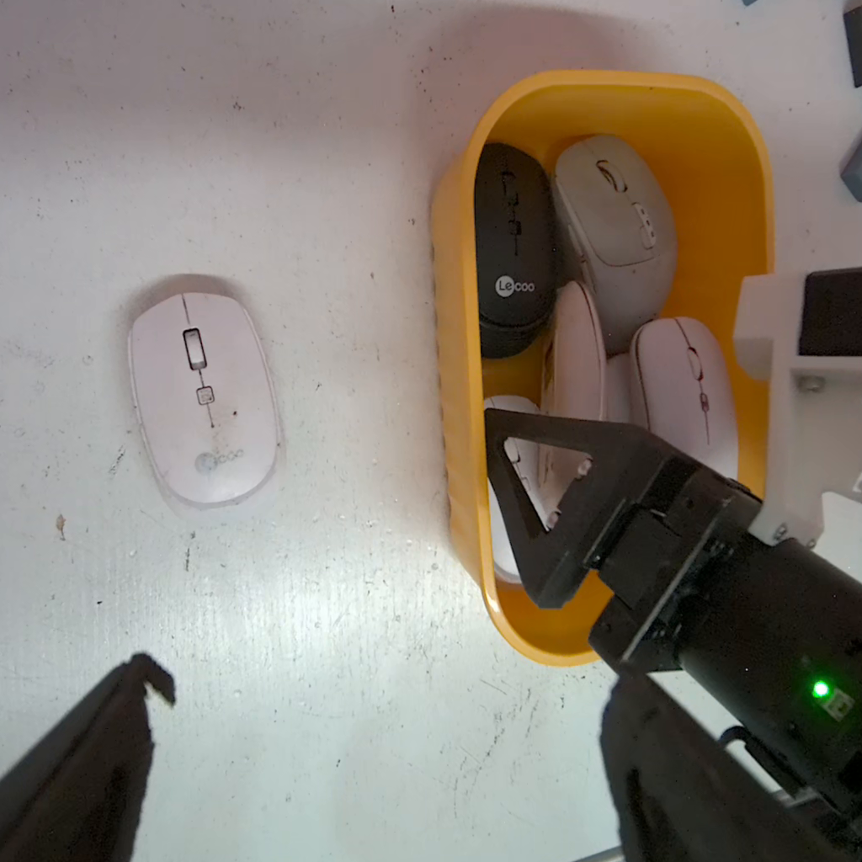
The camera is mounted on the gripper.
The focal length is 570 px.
Check which of the small white mouse located at (201,380) and the larger white mouse located at (617,219) is farther from the camera. The larger white mouse is more distant.
Before I go further, how long is the larger white mouse located at (617,219)? Round it. Best guess, 0.09 m.
From end to end, how long is the small white mouse located at (201,380)? Round it. Around 0.09 m, longest side.
For a 0.1 m opening, is the small white mouse located at (201,380) narrow enough? yes
